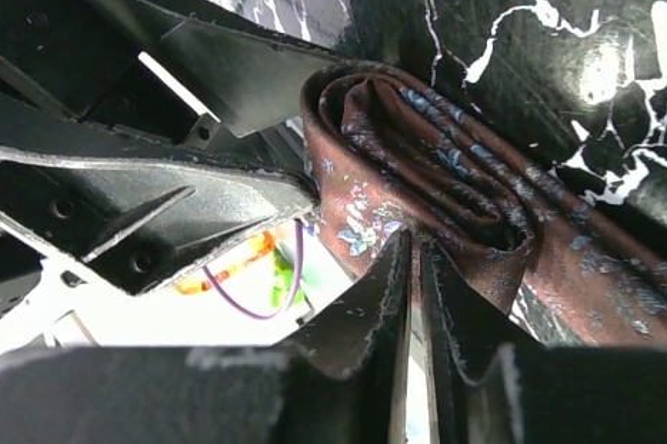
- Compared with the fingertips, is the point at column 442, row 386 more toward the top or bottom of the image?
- bottom
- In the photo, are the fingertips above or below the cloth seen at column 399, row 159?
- below
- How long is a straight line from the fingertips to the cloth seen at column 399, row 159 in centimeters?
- 2.4 cm
